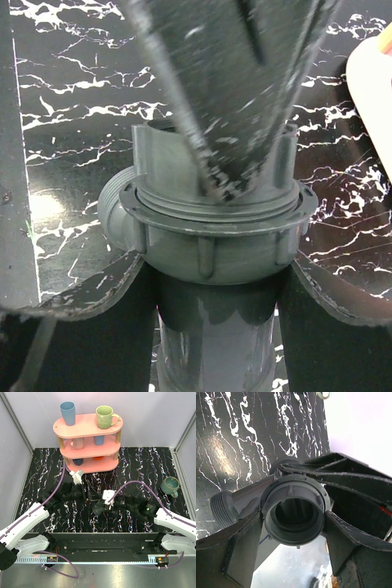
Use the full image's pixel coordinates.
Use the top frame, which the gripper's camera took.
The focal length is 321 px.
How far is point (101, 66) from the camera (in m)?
0.362
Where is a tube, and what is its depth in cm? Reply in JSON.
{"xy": [214, 335], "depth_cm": 11.0}
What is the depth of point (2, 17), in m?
0.342
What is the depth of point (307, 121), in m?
0.438
